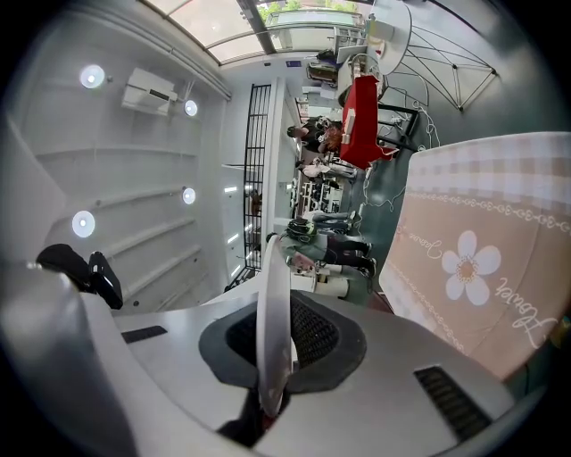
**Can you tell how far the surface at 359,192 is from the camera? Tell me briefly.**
That's 7.9 feet.

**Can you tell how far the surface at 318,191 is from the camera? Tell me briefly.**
That's 12.2 feet.

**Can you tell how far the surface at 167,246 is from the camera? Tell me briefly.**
That's 11.1 feet.

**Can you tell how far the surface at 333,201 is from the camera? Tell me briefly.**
That's 13.2 feet.

